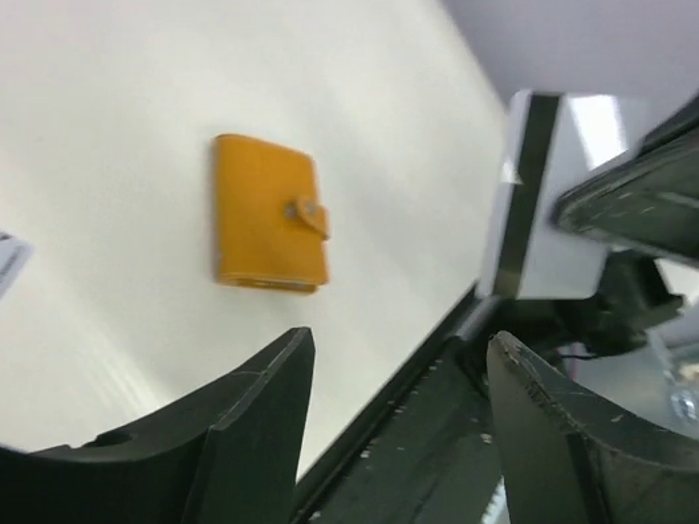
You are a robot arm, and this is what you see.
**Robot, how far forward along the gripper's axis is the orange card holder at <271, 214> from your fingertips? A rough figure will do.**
approximately 0.18 m

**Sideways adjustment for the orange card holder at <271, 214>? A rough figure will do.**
left 0.09 m

